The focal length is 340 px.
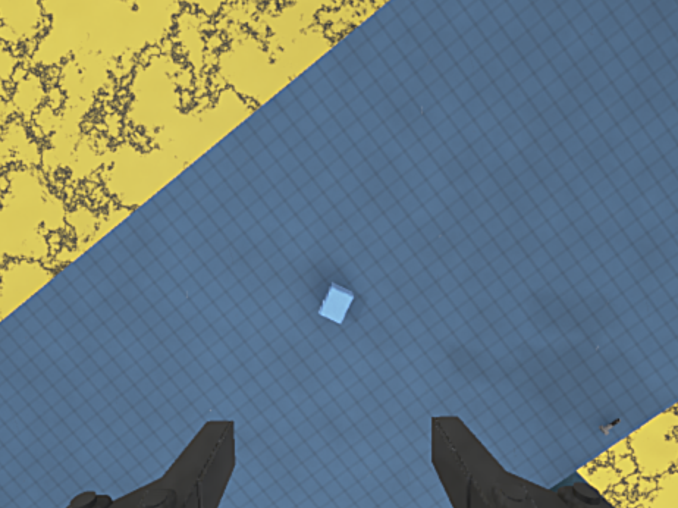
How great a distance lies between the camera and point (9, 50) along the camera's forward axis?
1114mm

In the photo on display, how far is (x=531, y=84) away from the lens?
0.367 meters

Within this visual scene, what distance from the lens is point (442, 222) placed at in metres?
0.373

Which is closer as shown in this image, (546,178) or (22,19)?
(546,178)

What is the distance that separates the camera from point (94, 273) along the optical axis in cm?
37.0

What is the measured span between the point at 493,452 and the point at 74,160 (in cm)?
143.7

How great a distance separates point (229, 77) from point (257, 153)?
37.32 inches

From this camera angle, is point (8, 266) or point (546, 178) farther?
point (8, 266)

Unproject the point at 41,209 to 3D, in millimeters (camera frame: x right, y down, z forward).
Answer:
(-1044, -155, 1144)

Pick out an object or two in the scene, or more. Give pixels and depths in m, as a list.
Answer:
- bolt (606, 427): 0.383 m
- block (336, 303): 0.343 m

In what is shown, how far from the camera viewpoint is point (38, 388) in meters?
0.376

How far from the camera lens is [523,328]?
1.251ft

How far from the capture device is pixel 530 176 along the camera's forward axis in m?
0.372

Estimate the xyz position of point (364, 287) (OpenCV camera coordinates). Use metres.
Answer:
(0.028, 0.038, 0.376)

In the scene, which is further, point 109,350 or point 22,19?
point 22,19

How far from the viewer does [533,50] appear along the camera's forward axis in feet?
1.198

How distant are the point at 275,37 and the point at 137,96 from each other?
507 mm

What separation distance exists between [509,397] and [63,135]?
58.21 inches
